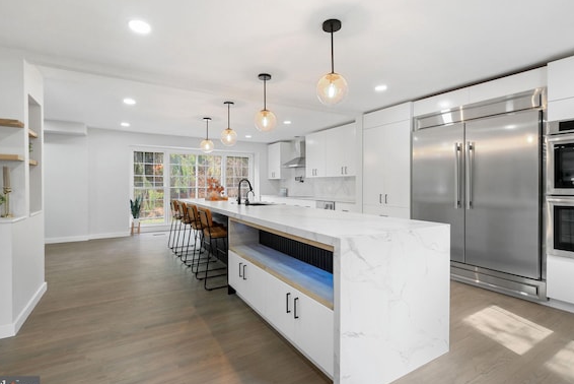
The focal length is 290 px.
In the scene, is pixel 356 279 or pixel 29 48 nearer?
pixel 356 279

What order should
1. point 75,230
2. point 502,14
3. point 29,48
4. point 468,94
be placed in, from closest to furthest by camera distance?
point 502,14 → point 29,48 → point 468,94 → point 75,230

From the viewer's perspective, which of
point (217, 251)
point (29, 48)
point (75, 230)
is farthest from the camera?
point (75, 230)

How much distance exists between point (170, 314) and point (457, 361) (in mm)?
2365

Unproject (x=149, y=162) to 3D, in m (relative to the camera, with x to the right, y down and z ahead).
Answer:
(-3.38, -0.75, 7.19)

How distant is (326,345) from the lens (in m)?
1.65

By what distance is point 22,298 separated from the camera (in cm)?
267

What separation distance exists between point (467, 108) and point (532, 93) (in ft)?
2.17

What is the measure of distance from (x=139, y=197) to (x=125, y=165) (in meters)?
0.82

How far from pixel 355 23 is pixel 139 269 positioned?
4038 millimetres

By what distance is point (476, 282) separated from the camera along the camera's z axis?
3453 mm

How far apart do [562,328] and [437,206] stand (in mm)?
1735

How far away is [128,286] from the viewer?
137 inches

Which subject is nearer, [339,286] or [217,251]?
[339,286]

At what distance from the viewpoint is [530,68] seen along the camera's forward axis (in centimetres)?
302

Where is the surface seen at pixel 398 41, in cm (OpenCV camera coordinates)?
(98, -133, 248)

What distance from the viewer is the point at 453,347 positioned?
214 cm

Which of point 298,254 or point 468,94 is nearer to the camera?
point 298,254

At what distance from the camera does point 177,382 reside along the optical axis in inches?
71.7

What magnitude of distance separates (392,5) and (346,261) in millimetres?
1784

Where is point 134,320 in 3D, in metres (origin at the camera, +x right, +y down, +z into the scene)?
(-1.35, 1.13, 2.65)

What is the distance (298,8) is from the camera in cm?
201

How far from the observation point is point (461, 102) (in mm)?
3527
